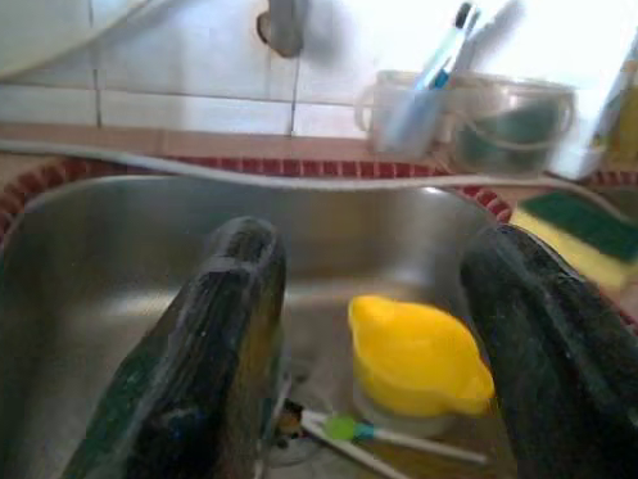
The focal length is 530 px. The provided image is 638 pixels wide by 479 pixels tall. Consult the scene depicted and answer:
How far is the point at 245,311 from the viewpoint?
7.2cm

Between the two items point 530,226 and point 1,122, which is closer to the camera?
point 530,226

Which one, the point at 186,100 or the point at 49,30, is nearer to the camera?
the point at 49,30

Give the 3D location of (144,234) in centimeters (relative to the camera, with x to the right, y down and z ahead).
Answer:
(-15.5, -0.5, 46.5)

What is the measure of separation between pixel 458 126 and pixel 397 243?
13.3cm

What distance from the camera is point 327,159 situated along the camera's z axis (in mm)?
515

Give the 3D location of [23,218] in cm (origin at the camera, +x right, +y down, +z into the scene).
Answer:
(-20.9, -1.5, 37.1)

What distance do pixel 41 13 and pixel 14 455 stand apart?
0.347 metres

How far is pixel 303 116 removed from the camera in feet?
1.789

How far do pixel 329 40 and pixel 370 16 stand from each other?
4.8 centimetres

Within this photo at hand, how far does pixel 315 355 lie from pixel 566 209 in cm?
25.8

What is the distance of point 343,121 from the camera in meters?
0.556

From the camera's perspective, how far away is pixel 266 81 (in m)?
0.517

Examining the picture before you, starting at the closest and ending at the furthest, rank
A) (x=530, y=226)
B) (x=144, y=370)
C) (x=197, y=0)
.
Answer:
(x=144, y=370), (x=530, y=226), (x=197, y=0)

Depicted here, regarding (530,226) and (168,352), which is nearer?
(168,352)

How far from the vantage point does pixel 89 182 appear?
426 millimetres

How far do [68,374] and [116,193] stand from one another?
0.149 metres

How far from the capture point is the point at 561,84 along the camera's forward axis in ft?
1.723

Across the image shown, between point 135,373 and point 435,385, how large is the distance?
1.261ft

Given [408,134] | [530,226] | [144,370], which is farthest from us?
[408,134]

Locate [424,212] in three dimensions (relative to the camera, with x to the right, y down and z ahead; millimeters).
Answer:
(105, -27, 516)

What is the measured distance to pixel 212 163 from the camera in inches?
18.51

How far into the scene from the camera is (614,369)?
0.062 m
